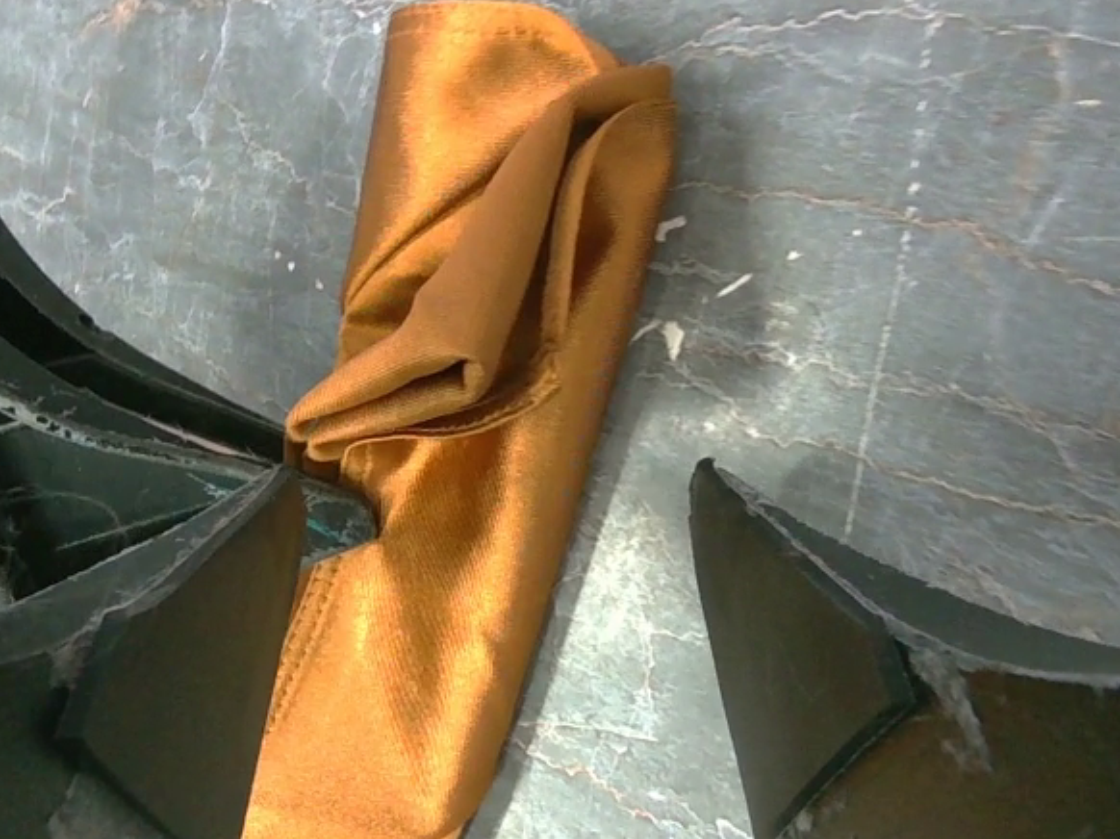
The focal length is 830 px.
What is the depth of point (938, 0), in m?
0.15
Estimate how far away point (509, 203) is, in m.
0.16
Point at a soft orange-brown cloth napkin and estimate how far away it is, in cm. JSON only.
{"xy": [522, 129], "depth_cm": 17.5}
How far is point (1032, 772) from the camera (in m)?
0.06
